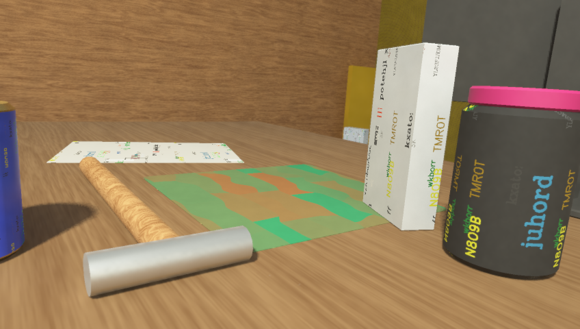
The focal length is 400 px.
The Euclidean distance from the hammer at <156, 253> to the jar at <513, 180> measures 0.26 m.
The range from the camera to the jar at <513, 180> is 0.29 m.
From the lens, the hammer at <156, 253> is about 0.26 m away.
The scene depth at the spot at <400, 72> is 0.40 m.
The vector from the box at <409, 132> to the spot at <147, 69> has a length of 2.52 m.
The distance between the lens and the box at <409, 132> is 0.38 m.
The picture puts the spot at <148, 59> at a depth of 2.59 m.
